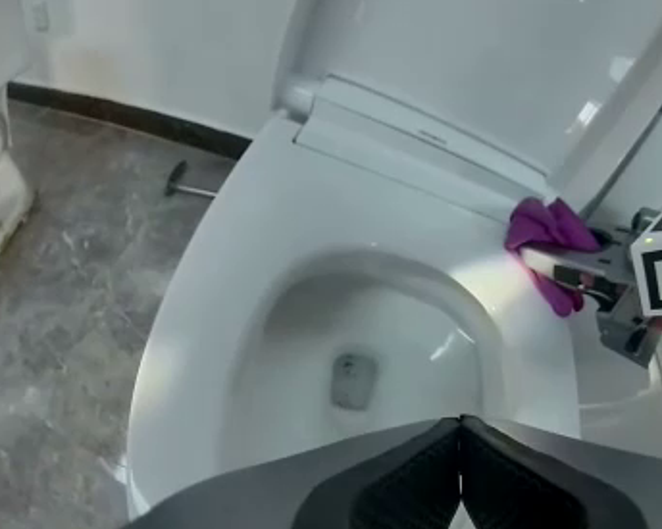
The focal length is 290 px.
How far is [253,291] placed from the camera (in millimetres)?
231

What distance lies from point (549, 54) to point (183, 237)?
2.786 feet

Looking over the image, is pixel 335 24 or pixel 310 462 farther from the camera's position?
pixel 335 24

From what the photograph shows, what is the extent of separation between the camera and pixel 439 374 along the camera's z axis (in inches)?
15.38

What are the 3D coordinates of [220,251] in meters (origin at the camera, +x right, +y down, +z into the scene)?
(-0.086, -0.010, 0.239)

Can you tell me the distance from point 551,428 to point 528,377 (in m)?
0.052

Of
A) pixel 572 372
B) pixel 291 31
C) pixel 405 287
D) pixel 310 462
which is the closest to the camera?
pixel 310 462

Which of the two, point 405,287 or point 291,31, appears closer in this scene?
point 291,31

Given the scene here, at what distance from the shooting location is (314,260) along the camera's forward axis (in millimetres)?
261

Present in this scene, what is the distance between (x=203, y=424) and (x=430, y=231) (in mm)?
250

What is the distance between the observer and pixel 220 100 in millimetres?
806

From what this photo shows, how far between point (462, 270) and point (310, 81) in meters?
0.270

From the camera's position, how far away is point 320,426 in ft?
1.470

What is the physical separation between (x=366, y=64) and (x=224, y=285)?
10.80 inches

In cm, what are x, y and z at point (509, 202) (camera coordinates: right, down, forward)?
(21.5, -8.1, 31.3)

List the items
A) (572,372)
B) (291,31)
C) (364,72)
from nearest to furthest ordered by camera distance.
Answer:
1. (572,372)
2. (291,31)
3. (364,72)

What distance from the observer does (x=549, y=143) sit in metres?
0.286

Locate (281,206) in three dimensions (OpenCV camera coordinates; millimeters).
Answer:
(-44, -50, 270)

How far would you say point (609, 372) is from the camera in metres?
0.362

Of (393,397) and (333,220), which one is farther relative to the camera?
(393,397)

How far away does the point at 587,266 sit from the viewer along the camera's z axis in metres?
0.180

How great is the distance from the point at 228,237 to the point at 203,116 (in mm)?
802

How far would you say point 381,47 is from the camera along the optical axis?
0.284m
